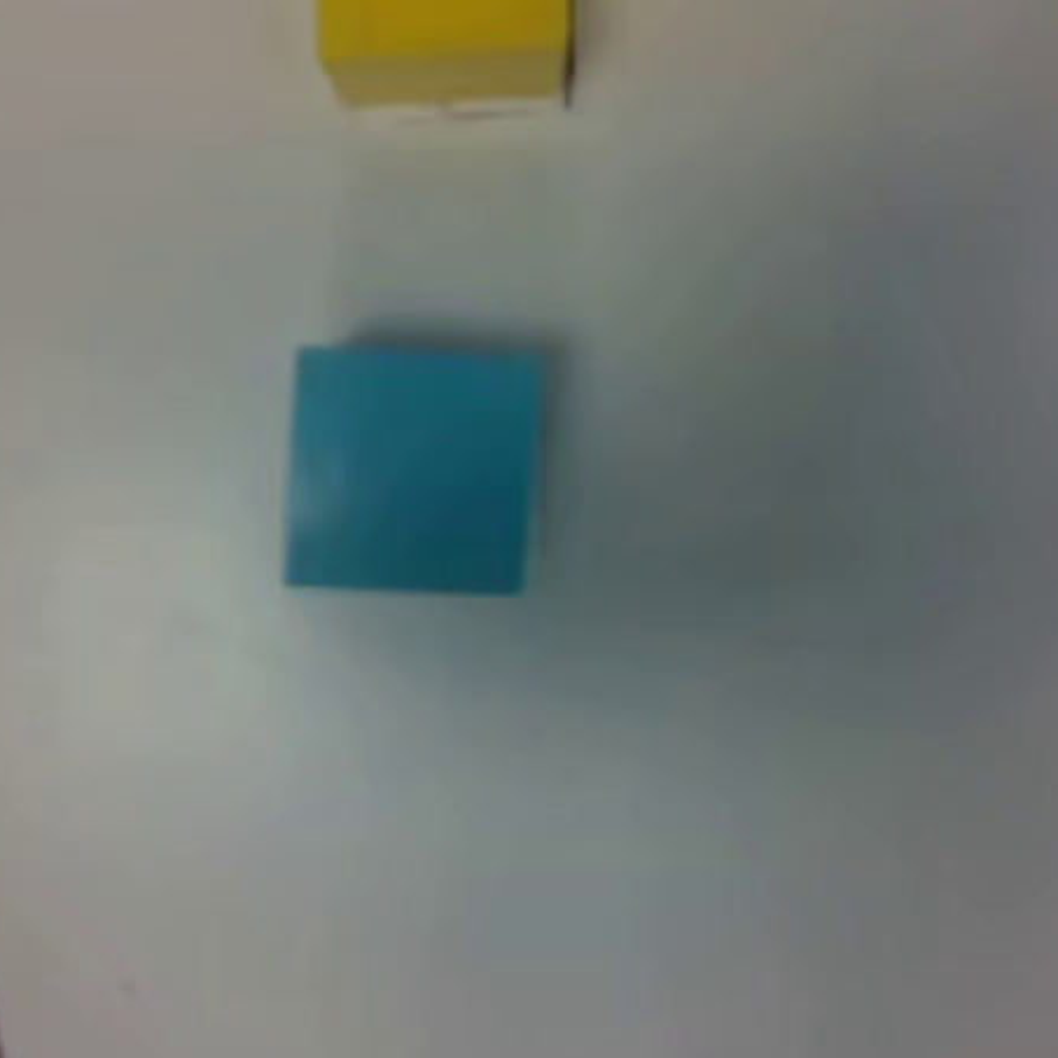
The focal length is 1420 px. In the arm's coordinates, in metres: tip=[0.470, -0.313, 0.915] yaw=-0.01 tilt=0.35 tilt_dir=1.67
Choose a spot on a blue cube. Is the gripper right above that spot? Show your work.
Blue cube: pixel (414, 468)
Where the gripper would land: (510, 676)
Error right in the picture ≈ -0.017 m
Error up in the picture ≈ 0.040 m
Picture right, in the arm's axes = (cos(yaw), sin(yaw)) = (cos(-0.01), sin(-0.01)) = (1.000, -0.010)
Picture up, in the arm's axes = (-sin(yaw), cos(yaw)) = (0.010, 1.000)
Move = error right · picture right + error up · picture up = -0.017 · (1.000, -0.010) + 0.040 · (0.010, 1.000) = (-0.017, 0.040) m
Target = tip + move = (0.470, -0.313) + (-0.017, 0.040) = (0.453, -0.273) m
Distance to move = √((-0.017)² + 0.040²) = 0.043 m
Lined up (within 0.02 m)? 0.043 ≥ 0.02, so no
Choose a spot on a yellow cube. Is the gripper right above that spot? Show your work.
Yellow cube: pixel (447, 47)
Where the gripper would land: (510, 676)
Error right in the picture ≈ -0.012 m
Error up in the picture ≈ 0.108 m
Picture right, in the arm's axes = (cos(yaw), sin(yaw)) = (cos(-0.01), sin(-0.01)) = (1.000, -0.010)
Picture up, in the arm's axes = (-sin(yaw), cos(yaw)) = (0.010, 1.000)
Move = error right · picture right + error up · picture up = -0.012 · (1.000, -0.010) + 0.108 · (0.010, 1.000) = (-0.011, 0.108) m
Target = tip + move = (0.470, -0.313) + (-0.011, 0.108) = (0.459, -0.205) m
Distance to move = √((-0.011)² + 0.108²) = 0.109 m
Lined up (within 0.02 m)? 0.109 ≥ 0.02, so no
